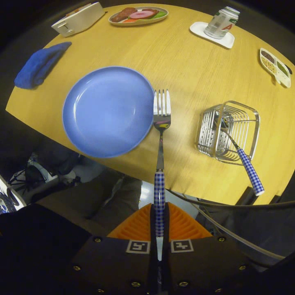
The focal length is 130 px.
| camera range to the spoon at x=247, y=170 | 6.1 inches |
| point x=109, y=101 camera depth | 10.6 inches |
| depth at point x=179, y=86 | 10.2 inches |
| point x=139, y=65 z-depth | 10.1 inches |
